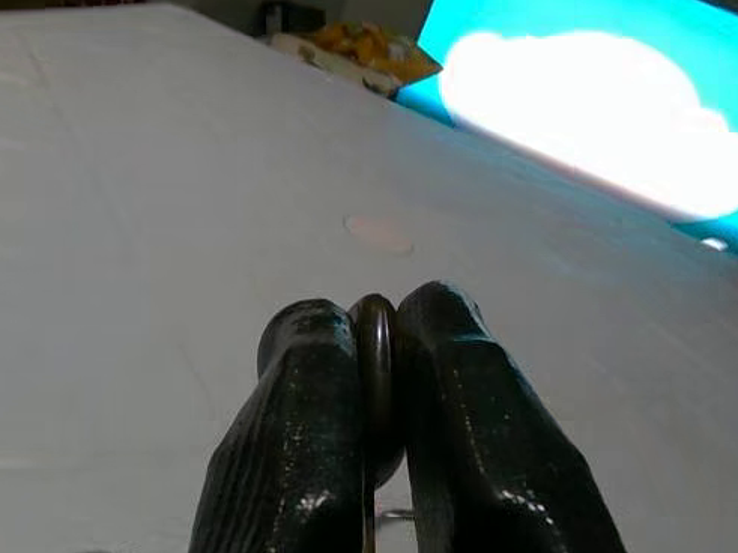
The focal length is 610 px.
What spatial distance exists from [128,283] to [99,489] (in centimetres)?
10.6

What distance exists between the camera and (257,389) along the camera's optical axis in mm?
73

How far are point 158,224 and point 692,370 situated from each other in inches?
13.39

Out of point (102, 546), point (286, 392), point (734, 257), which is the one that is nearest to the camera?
point (286, 392)

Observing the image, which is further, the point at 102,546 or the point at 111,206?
the point at 111,206

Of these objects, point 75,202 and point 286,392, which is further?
point 75,202

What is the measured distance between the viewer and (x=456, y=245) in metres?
0.43

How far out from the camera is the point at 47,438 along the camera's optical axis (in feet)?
0.59

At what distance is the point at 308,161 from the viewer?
0.46m

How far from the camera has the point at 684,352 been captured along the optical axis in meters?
0.42

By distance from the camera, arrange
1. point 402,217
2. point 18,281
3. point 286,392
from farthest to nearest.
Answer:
point 402,217 → point 18,281 → point 286,392

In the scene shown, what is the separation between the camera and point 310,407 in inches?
2.55

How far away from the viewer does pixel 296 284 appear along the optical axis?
304 mm

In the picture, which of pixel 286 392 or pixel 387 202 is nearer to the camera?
pixel 286 392

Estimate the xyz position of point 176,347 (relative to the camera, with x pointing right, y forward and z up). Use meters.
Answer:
(-0.075, 0.234, -0.028)

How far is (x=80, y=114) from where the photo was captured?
38.2 cm

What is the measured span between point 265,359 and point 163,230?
23.7cm

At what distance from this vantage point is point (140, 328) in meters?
0.23

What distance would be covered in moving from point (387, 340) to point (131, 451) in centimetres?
13.1

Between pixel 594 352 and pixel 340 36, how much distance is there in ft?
3.59

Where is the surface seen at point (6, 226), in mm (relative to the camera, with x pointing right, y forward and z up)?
(-159, 258, 22)

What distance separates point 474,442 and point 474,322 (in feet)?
0.09

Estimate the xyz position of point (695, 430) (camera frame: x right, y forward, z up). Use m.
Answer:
(0.175, 0.335, -0.083)
